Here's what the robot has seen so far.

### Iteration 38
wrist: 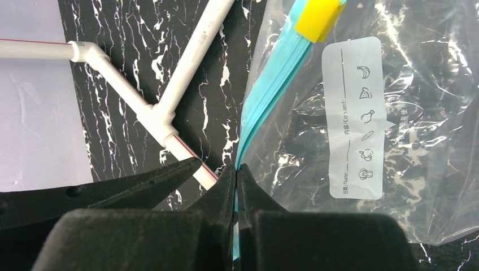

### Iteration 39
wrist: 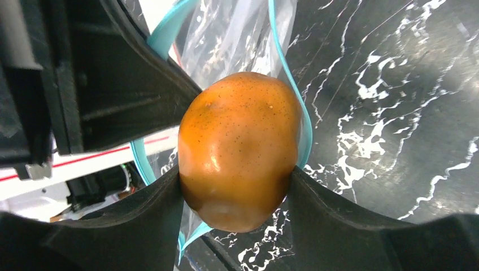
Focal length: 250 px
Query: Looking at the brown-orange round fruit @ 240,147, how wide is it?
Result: Somewhere near 6 cm.
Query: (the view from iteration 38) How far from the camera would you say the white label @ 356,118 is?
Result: 26 cm from the camera.
